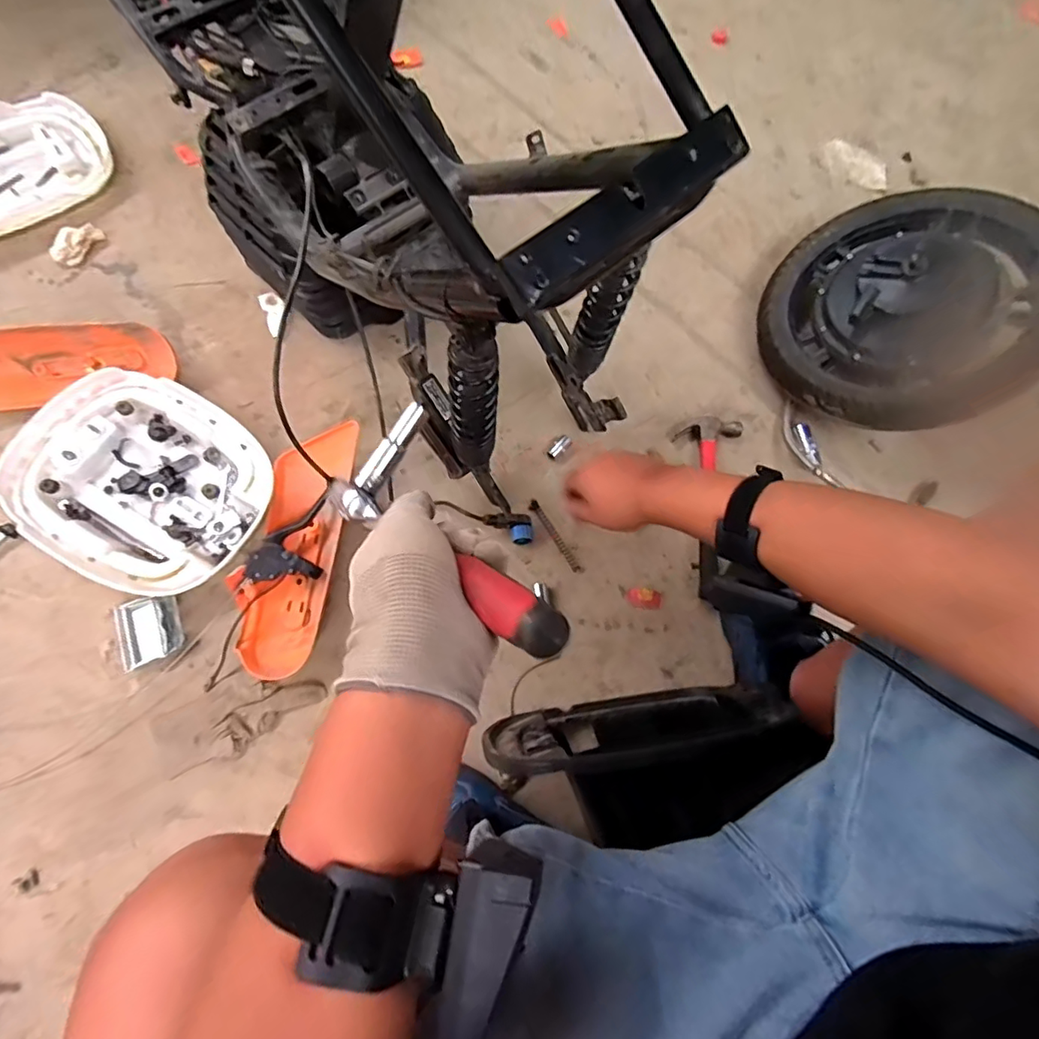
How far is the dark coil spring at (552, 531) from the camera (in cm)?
78.1
